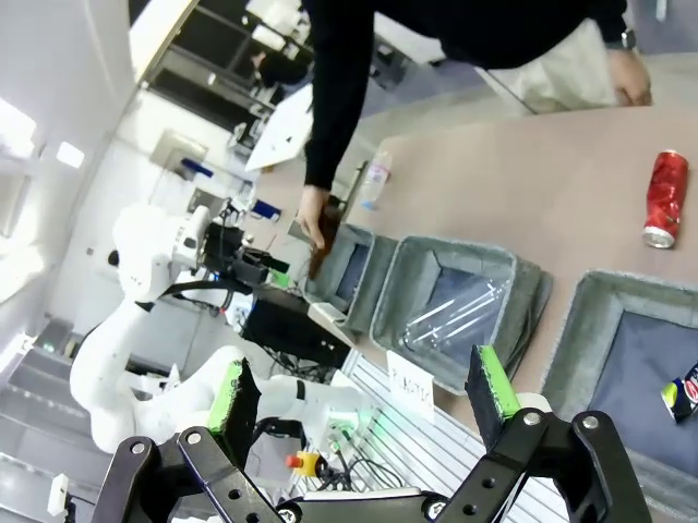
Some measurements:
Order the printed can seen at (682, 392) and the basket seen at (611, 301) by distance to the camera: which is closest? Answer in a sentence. Between the printed can seen at (682, 392) and the basket seen at (611, 301), the one closer to the camera is the printed can.
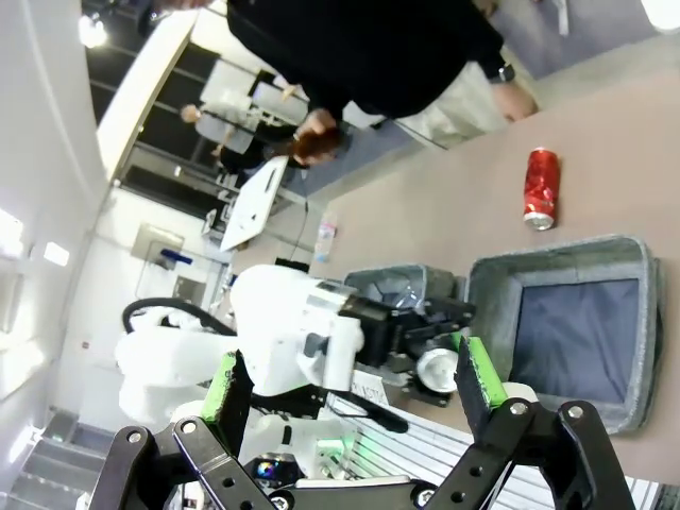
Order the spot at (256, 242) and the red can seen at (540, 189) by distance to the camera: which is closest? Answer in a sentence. Between the spot at (256, 242) and the red can seen at (540, 189), the one closer to the camera is the red can seen at (540, 189).
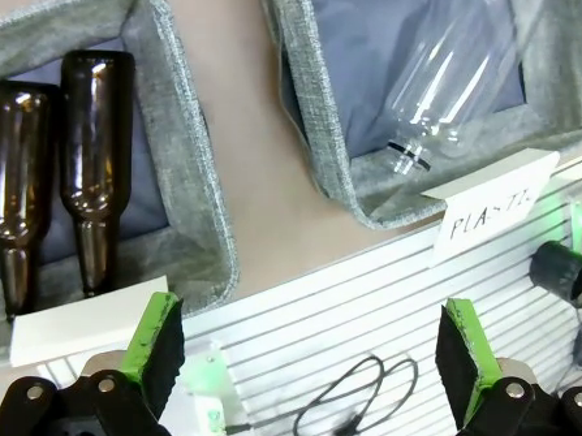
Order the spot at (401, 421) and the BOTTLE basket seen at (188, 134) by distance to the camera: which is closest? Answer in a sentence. Between the spot at (401, 421) and the BOTTLE basket seen at (188, 134), the one closer to the camera is the BOTTLE basket seen at (188, 134).
